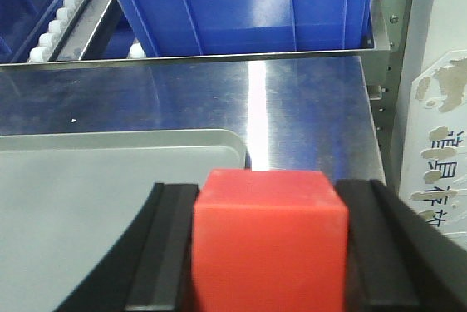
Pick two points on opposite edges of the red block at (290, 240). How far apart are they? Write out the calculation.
Real size: about 3.4 cm
Edges: (193, 240), (347, 240)
Apparent size = 347 - 193 = 154 px
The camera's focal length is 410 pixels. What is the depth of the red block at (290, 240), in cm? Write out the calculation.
Depth = focal length * real size / apparent size = 410 * 3.4 / 154 = 9.1 cm
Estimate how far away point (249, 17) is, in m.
0.53
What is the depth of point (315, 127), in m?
0.43
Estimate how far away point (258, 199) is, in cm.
9.1
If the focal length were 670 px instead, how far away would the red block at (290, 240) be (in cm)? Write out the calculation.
Depth = focal length * real size / apparent size = 670 * 3.4 / 154 = 14.8 cm
